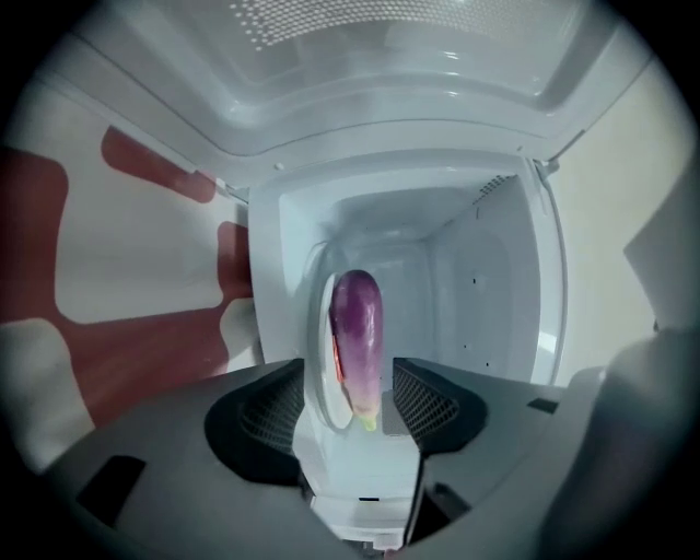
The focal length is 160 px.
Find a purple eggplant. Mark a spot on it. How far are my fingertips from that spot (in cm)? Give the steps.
Where the fingertips would meet: at (361, 354), depth ≈ 11.0 cm
Purple eggplant: at (356, 304), depth ≈ 13.1 cm
Ahead = object depth - fingertip depth = 13.1 - 11.0 = 2.1 cm
Right of the fingertips ≈ -0.4 cm
Down from the fingertips ≈ -3.3 cm
Total distance = √(ahead² + right² + down²) = √(2.1² + (-0.4)² + (-3.3)²) = 3.9 cm
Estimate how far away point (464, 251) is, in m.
0.20
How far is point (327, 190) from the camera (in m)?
0.11
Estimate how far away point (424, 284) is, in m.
0.32
